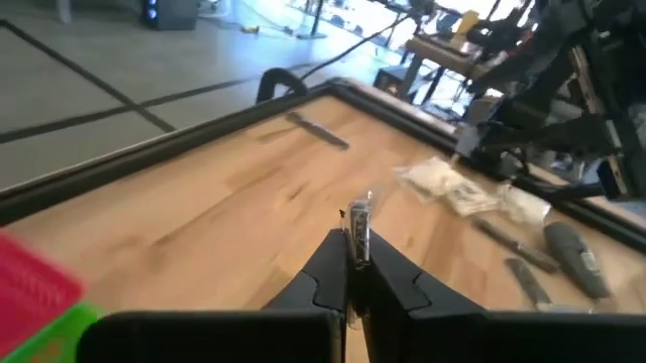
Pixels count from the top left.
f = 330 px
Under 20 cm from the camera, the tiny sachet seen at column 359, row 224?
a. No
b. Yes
b
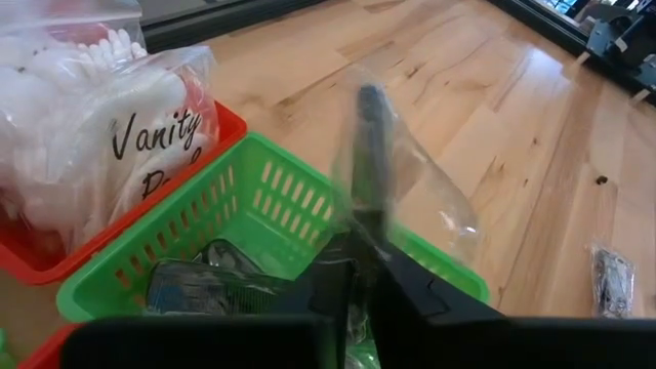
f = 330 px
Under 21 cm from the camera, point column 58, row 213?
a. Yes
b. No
a
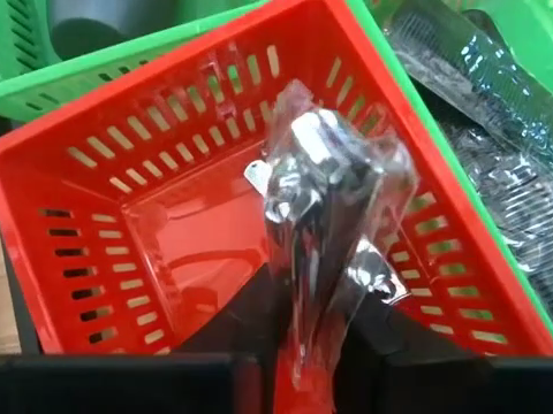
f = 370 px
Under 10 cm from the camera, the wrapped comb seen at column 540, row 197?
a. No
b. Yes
a
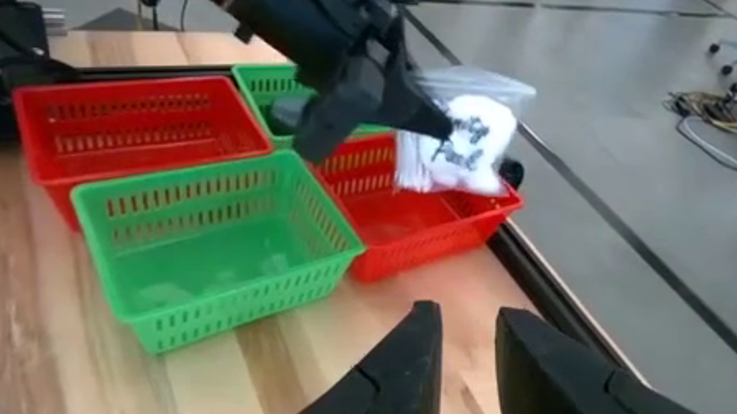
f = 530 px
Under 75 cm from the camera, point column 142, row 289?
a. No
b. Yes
b
